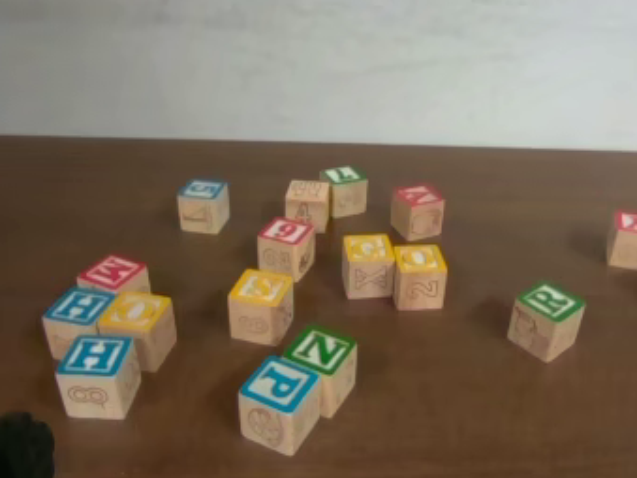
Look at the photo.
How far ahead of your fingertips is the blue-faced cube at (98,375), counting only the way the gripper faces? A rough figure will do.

approximately 159 mm

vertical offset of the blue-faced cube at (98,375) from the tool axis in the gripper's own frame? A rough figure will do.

121 mm down

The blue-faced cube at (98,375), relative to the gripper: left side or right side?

left

